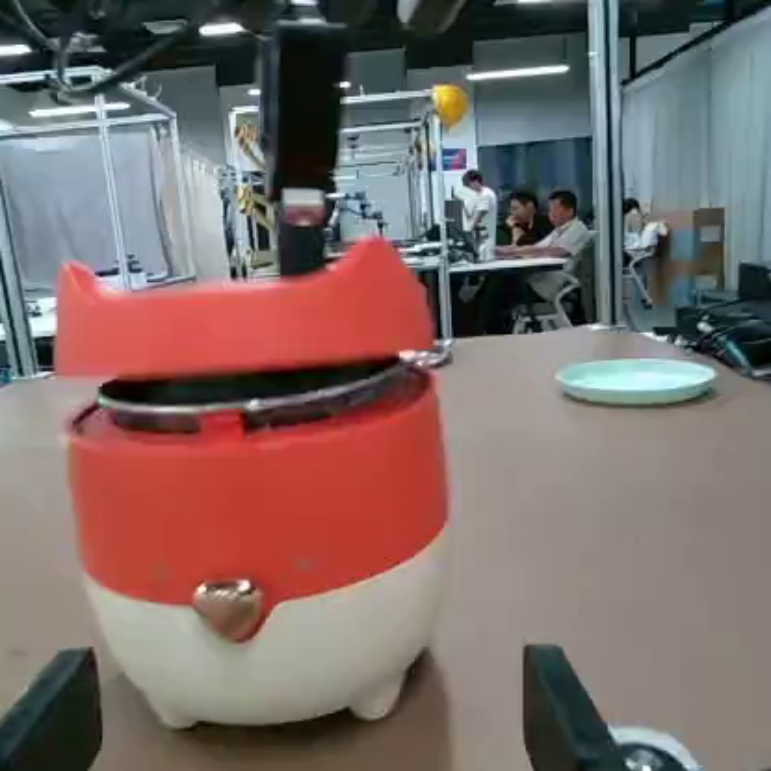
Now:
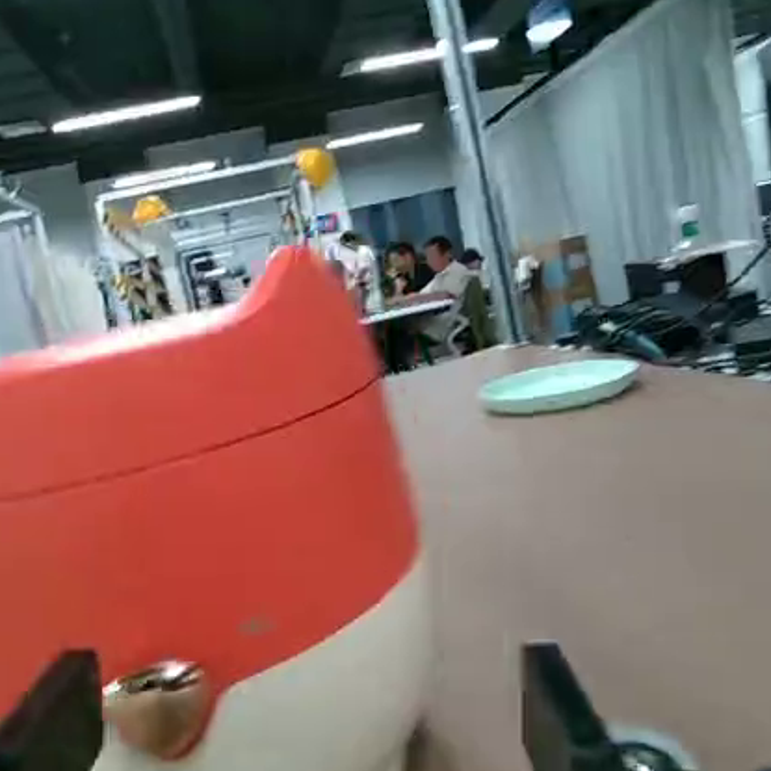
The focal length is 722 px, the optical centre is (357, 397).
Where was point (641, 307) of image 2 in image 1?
[744, 312]
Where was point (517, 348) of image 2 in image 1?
[609, 330]
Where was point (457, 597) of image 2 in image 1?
[482, 563]
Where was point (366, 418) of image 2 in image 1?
[413, 426]
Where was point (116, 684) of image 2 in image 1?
[203, 586]
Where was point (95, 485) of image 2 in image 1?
[211, 452]
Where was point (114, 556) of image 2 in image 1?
[216, 501]
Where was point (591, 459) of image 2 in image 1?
[640, 461]
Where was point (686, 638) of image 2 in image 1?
[657, 636]
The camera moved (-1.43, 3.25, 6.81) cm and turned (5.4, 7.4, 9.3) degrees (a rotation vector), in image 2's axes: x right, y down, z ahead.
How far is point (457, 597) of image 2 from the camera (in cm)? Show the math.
Match in image 1: (482, 563)
Lens distortion: small
Without the rotation = (482, 563) rotated by (-5.4, -7.4, -9.3) degrees = (421, 618)
Disparity in x = 421 - 457 = -36 px
Pixels from centre = 421 - 357 = 64 px
Depth = (focal length × move right - pixels from centre × move ahead) / disparity = (722 × (-1.43) - 64 × 6.81) / (-36) = (-1032.46 - 435.84) / (-36) = -1468.3 / (-36) = 40.8 cm
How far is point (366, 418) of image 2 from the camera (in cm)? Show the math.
Match in image 1: (413, 426)
Lens distortion: small
Without the rotation = (413, 426) rotated by (-5.4, -7.4, -9.3) degrees = (330, 492)
Disparity in y = 492 - 418 = 74 px
Pixels from centre = 492 - 397 = 95 px
Depth = (focal length × move down - pixels from centre × move ahead) / disparity = (722 × 3.25 - 95 × 6.81) / 74 = (2346.5 - 646.95) / 74 = 1699.55 / 74 = 23.0 cm
